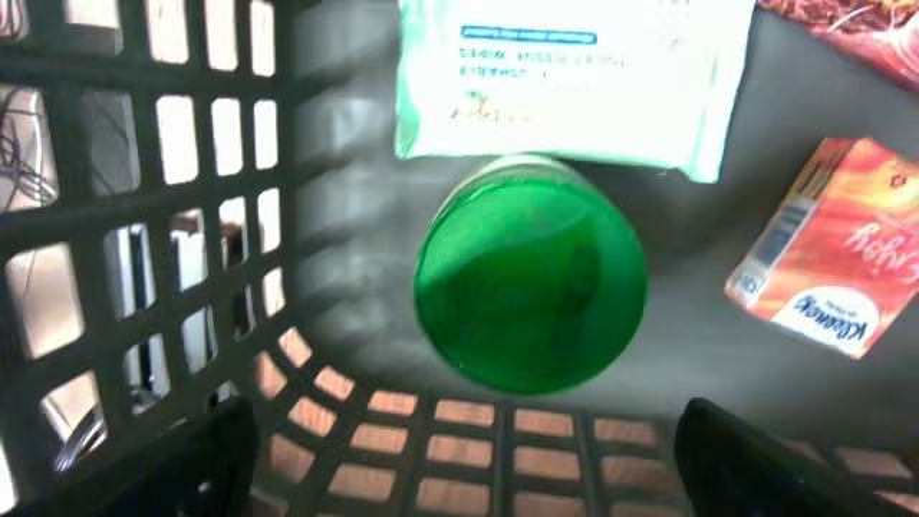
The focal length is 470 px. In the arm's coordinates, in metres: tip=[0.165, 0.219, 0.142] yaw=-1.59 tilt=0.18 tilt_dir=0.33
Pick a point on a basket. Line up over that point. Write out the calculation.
Basket: pixel (129, 216)
Where the gripper would land: (468, 331)
Offset right in the picture ≈ -0.094 m
Offset up in the picture ≈ 0.033 m
Picture right, in the arm's axes = (cos(yaw), sin(yaw)) = (cos(-1.59), sin(-1.59)) = (-0.019, -1.000)
Picture up, in the arm's axes = (-sin(yaw), cos(yaw)) = (1.000, -0.019)
Move = offset right × picture right + offset up × picture up = -0.094 × (-0.019, -1.000) + 0.033 × (1.000, -0.019) = (0.035, 0.093) m
Target = tip + move = (0.165, 0.219) + (0.035, 0.093) = (0.200, 0.312) m
Distance to move = √(0.035² + 0.093²) = 0.099 m
Lined up before the move (within 0.02 m)? 0.099 ≥ 0.02, so no
